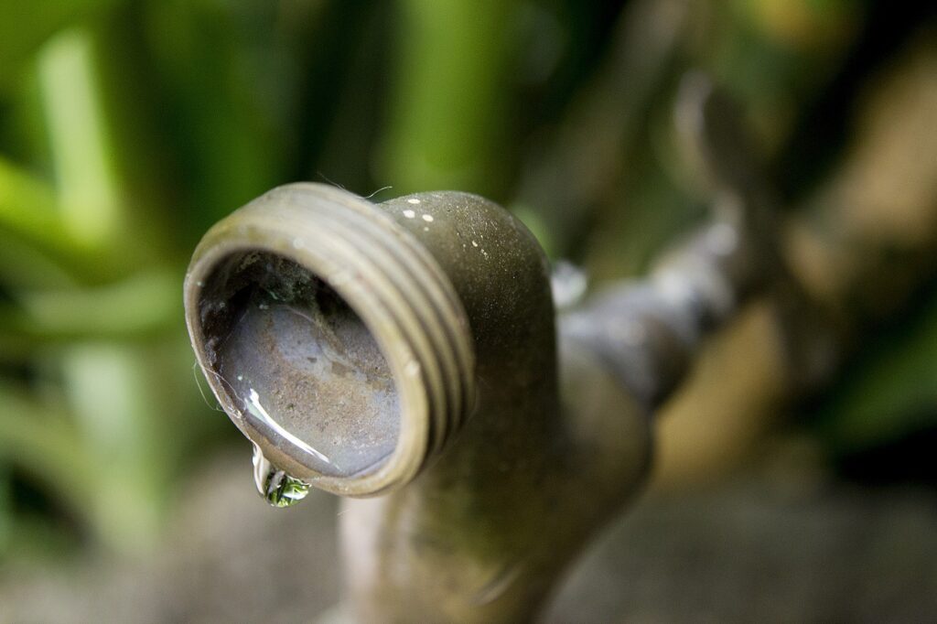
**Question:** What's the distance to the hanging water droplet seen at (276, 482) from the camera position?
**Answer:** Looks like 12.2 centimeters.

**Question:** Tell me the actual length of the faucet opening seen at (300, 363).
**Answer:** 2.2 centimeters.

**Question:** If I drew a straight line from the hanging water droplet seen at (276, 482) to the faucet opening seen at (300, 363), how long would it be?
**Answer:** Looks like 1.4 centimeters.

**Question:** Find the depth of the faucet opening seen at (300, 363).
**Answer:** Somewhere near 11.3 centimeters.

